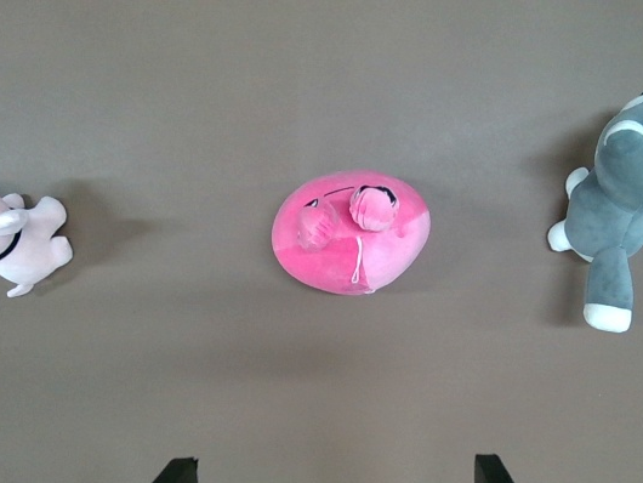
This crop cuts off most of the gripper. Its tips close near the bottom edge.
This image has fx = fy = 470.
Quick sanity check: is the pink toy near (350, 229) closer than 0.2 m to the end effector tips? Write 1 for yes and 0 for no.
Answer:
0
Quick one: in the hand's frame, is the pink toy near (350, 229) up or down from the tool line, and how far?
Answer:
0.087 m up
